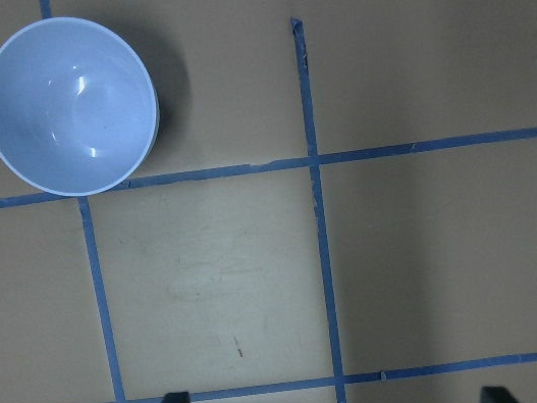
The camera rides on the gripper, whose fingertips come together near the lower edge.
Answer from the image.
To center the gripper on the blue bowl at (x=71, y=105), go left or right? Left
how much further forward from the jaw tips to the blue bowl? About 31.7 cm
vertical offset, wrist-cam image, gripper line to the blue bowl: Up: 14.4 cm
